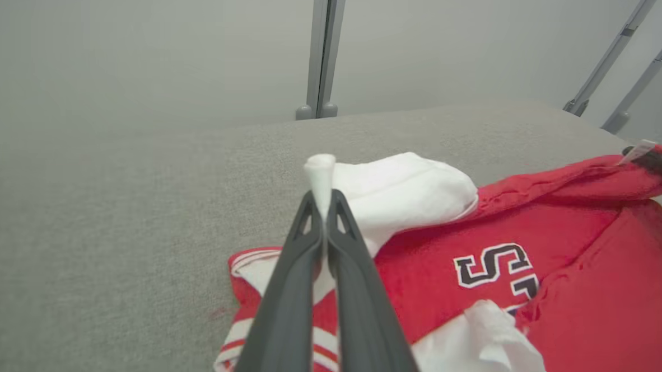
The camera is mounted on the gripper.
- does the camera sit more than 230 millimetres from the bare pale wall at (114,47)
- Yes
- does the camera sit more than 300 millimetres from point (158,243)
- No
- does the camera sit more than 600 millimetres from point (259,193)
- No
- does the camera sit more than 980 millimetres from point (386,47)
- No
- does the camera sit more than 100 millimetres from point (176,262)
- Yes
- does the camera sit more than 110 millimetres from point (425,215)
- Yes
